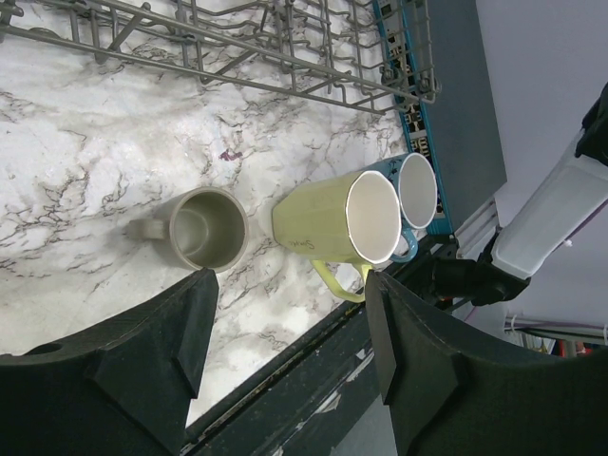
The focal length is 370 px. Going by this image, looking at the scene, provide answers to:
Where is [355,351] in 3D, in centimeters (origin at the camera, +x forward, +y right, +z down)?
(48.2, 6.3, 15.3)

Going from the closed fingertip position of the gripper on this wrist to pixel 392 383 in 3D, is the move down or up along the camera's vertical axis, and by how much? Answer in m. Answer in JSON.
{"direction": "down", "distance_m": 0.025}

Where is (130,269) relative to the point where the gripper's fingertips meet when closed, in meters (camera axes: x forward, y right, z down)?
(0.143, -0.132, 0.010)

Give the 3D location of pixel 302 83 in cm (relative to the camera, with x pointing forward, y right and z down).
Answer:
(43.2, -0.5, -17.4)

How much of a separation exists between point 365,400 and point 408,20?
0.52 m

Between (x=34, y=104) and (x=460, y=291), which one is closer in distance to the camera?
(x=34, y=104)

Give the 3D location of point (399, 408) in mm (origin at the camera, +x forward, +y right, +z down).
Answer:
(100, 25, 48)

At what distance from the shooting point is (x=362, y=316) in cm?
49.5

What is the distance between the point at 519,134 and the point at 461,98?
0.20 meters

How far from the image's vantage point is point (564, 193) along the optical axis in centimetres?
39.6

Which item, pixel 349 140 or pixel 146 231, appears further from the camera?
pixel 349 140

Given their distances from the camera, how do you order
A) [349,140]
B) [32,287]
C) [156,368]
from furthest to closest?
[349,140] → [32,287] → [156,368]

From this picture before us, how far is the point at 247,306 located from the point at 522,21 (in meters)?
0.71

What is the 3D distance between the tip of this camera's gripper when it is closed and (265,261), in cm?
24.0

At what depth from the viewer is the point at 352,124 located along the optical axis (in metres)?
0.50

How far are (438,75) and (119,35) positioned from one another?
18.72 inches

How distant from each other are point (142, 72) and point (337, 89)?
25.1 centimetres

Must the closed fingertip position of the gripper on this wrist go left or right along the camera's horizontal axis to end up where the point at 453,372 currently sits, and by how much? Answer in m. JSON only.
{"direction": "right", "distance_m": 0.032}

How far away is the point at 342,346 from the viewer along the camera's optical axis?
1.526 feet

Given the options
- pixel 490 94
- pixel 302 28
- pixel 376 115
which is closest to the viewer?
pixel 302 28

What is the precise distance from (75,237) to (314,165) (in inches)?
10.30

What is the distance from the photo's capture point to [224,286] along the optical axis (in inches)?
13.82

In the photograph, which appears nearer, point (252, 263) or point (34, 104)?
point (34, 104)

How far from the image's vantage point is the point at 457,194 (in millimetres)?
608

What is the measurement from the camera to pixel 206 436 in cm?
33.6

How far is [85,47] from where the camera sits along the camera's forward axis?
0.27 metres

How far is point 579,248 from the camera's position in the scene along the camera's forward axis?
2.411ft
